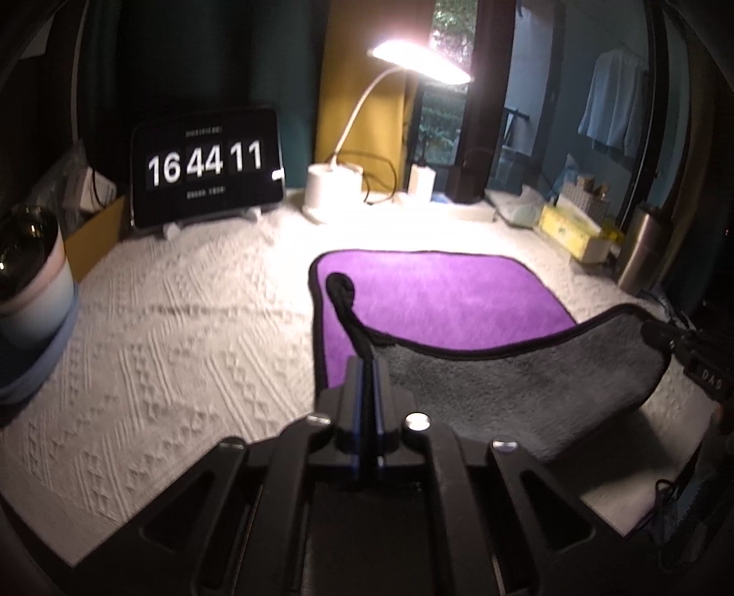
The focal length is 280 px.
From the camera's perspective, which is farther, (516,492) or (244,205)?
(244,205)

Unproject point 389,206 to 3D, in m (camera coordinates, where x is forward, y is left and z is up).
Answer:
(0.477, -0.042, 0.157)

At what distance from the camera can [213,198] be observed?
360mm

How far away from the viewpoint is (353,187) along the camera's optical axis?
419 millimetres

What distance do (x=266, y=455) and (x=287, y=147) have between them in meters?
0.488

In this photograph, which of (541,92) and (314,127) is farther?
(541,92)

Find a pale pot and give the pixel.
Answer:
(32, 275)

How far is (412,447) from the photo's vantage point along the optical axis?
71 mm

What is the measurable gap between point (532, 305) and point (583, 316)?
0.307 ft

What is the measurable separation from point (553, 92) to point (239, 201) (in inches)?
97.74

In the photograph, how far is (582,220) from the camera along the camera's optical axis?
1.200 ft

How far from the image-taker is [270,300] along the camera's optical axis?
0.256 meters

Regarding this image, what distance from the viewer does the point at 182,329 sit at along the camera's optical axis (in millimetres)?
211

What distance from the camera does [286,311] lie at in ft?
0.813

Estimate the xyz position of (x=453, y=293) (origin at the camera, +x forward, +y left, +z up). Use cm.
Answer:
(29.3, -9.5, 0.3)

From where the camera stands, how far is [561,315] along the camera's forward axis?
0.279 meters

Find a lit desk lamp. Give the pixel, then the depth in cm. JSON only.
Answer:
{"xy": [335, 184], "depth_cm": 39.6}

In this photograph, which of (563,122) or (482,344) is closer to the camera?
(482,344)

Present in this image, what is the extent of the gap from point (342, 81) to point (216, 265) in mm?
331

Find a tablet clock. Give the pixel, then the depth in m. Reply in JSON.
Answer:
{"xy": [207, 170], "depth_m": 0.346}
